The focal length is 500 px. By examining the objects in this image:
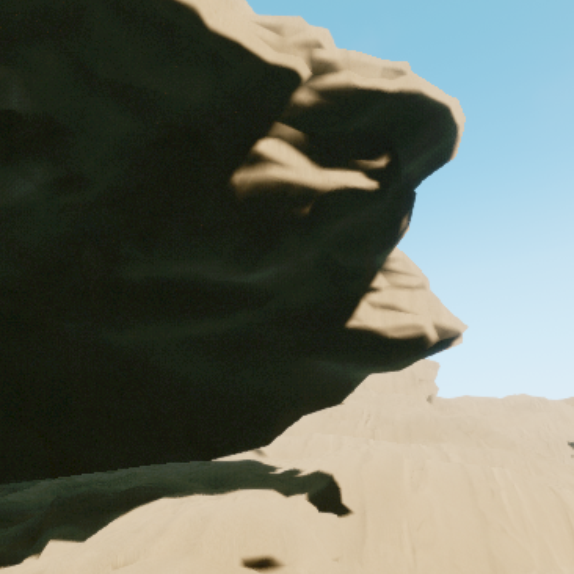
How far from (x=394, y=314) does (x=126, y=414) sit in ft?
20.1

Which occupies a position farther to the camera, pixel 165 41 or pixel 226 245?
pixel 226 245

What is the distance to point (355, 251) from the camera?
10086 mm

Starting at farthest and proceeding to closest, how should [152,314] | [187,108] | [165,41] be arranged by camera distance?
1. [152,314]
2. [187,108]
3. [165,41]

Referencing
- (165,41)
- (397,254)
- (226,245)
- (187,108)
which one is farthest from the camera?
(397,254)

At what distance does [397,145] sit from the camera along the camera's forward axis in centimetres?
947

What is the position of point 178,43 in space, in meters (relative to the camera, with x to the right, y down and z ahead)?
(-1.62, -3.72, 7.60)

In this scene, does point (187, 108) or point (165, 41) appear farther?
point (187, 108)

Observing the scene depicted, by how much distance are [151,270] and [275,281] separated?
7.66 ft

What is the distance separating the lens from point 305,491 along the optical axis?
36.7ft

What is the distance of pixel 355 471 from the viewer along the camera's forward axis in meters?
12.7

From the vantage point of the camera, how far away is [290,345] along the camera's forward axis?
433 inches

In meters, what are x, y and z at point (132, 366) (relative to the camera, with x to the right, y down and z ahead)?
(-3.10, 1.58, 10.75)

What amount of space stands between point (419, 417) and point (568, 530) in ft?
61.3

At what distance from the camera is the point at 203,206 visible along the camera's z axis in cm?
876

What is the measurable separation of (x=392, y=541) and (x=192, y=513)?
630 cm

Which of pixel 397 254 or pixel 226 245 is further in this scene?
pixel 397 254

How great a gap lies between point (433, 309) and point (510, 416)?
6965 cm

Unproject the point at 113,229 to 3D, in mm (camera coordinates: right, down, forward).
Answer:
(-3016, -1050, 9175)

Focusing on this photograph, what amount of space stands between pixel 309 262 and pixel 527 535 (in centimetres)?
1019

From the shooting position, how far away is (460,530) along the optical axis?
12.7 m

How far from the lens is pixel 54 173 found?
8.59 meters

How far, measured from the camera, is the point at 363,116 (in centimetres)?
909
